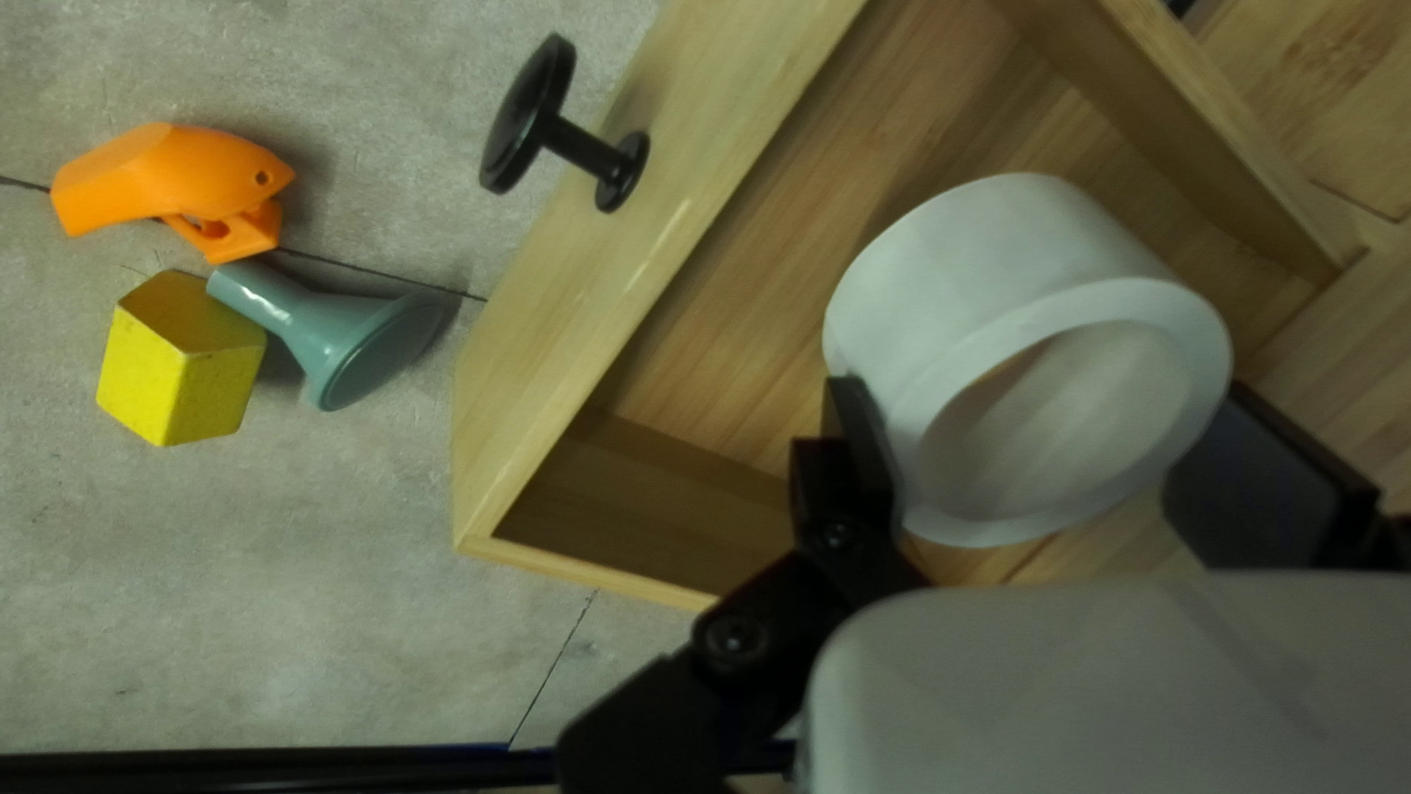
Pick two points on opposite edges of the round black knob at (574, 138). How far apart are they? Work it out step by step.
Physical span ~ 2.7 cm
Edges: (503, 102), (642, 172)
Span in the image = sqrt((642 - 503)**2 + (172 - 102)**2) = 156 px
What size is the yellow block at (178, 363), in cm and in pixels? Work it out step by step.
Physical span ~ 5.4 cm
Edges: (152, 443), (205, 282)
Span in the image = sqrt((205 - 152)**2 + (443 - 282)**2) = 169 px
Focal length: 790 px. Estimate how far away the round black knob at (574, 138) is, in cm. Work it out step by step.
Depth = focal length * physical span / span in the image = 790 * 2.7 / 156 = 13.7 cm
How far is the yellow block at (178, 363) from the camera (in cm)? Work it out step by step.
Depth = focal length * physical span / span in the image = 790 * 5.4 / 169 = 25.2 cm
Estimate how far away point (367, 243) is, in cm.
26.9
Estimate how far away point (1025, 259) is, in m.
0.134
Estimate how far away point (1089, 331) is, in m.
0.161
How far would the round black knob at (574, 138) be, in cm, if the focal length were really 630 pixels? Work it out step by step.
Depth = focal length * physical span / span in the image = 630 * 2.7 / 156 = 10.9 cm
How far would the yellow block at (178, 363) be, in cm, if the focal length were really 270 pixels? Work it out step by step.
Depth = focal length * physical span / span in the image = 270 * 5.4 / 169 = 8.6 cm
